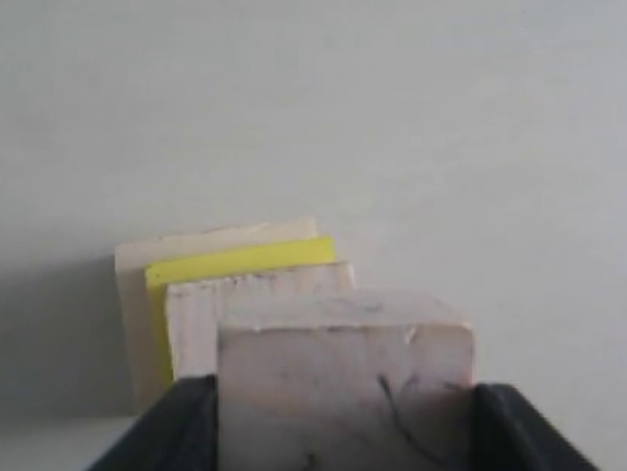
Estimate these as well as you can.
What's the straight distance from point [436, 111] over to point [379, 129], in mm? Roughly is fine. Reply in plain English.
Approximately 34 mm.
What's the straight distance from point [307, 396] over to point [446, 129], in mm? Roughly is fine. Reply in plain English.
Approximately 314 mm.
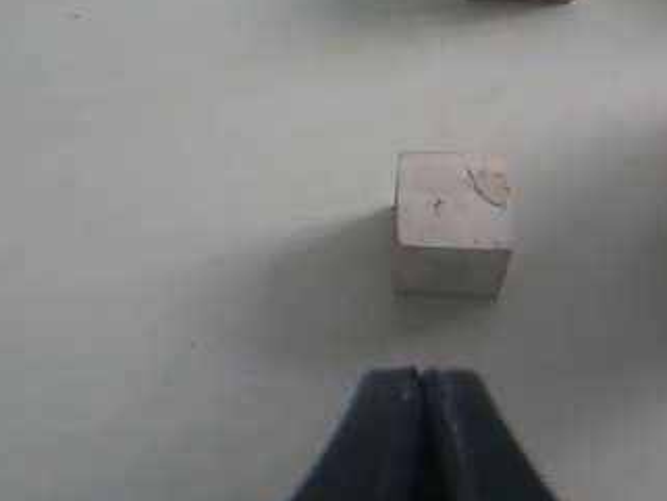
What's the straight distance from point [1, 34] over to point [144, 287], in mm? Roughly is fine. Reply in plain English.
Approximately 138 mm.
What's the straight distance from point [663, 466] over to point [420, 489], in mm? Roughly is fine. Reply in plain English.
Approximately 274 mm.
